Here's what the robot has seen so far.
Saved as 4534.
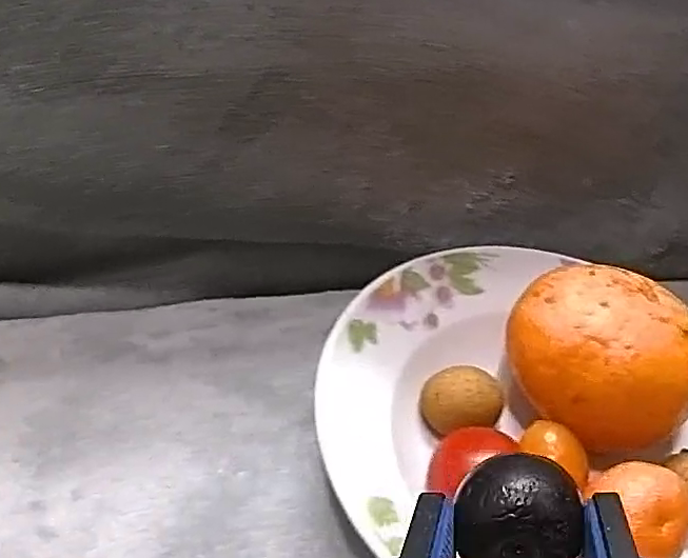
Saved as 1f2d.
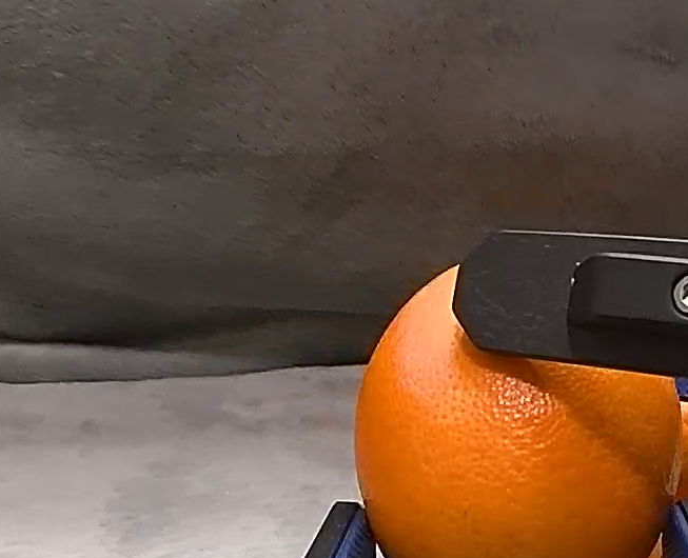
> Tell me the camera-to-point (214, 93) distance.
0.187 metres
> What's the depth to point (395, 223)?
0.223 metres
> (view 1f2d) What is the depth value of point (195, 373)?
0.259 metres
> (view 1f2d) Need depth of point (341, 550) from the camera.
0.105 metres
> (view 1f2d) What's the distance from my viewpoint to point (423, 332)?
0.116 metres
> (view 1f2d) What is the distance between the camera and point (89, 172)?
0.199 metres
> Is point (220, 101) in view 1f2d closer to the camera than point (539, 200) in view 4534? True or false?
true
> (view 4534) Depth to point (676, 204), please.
0.289 metres
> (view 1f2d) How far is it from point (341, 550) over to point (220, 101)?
0.135 metres
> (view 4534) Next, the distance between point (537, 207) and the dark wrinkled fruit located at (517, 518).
0.188 metres
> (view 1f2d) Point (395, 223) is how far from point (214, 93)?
0.077 metres
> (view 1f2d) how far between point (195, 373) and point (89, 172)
0.097 metres
